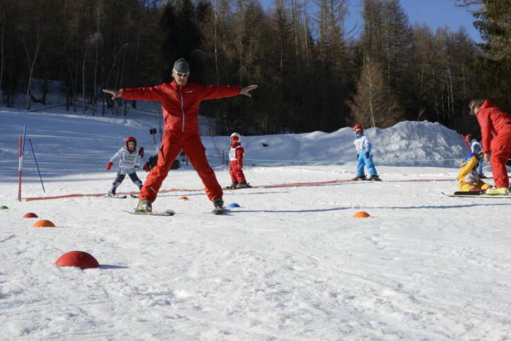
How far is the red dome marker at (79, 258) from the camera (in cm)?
360.2
